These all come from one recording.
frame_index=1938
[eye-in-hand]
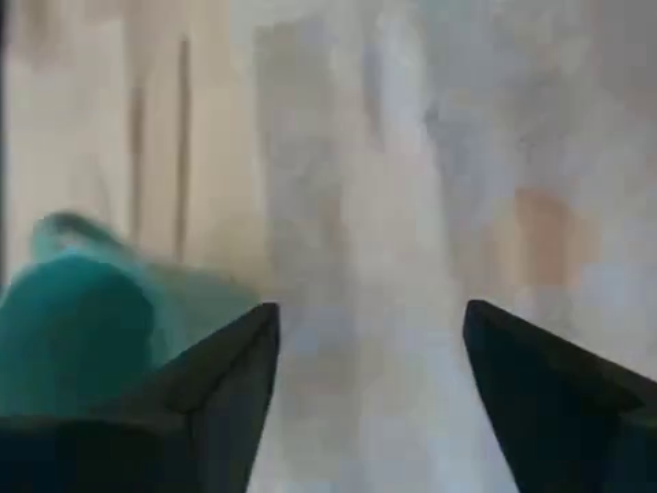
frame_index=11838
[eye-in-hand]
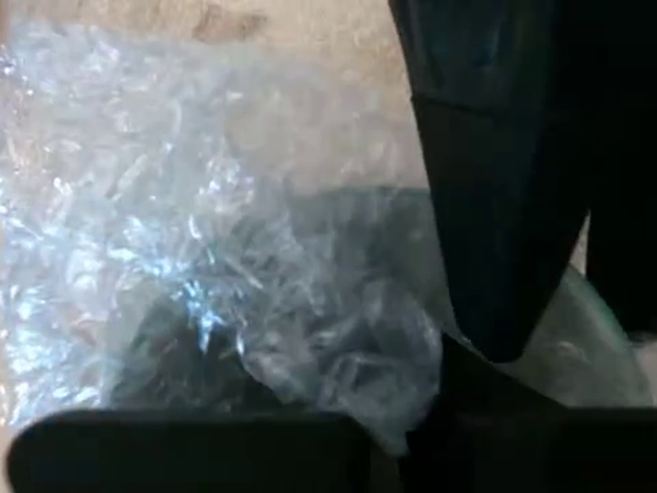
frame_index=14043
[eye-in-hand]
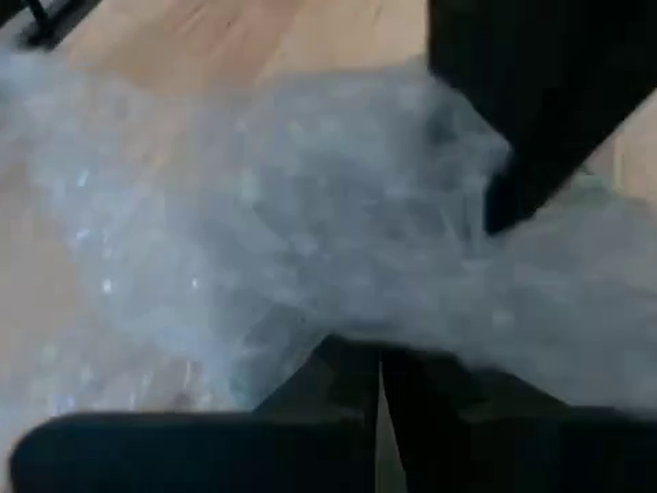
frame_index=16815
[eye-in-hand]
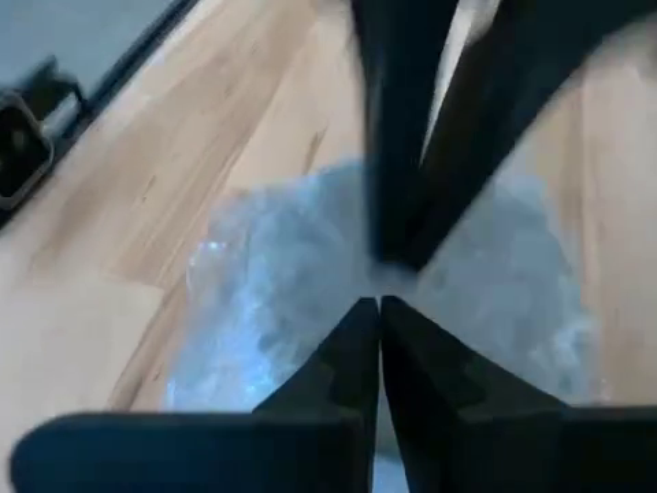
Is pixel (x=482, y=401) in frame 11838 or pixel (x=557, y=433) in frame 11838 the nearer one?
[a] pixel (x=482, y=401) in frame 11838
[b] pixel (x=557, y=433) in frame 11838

[b] pixel (x=557, y=433) in frame 11838

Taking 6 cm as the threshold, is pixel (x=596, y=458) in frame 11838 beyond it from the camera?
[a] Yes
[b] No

[b] No

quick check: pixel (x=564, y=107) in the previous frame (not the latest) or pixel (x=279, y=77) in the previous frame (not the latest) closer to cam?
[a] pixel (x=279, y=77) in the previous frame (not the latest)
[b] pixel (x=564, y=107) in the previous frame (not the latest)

[b] pixel (x=564, y=107) in the previous frame (not the latest)

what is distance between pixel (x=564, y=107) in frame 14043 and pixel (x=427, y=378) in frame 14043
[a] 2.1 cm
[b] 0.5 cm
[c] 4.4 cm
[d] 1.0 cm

[c] 4.4 cm

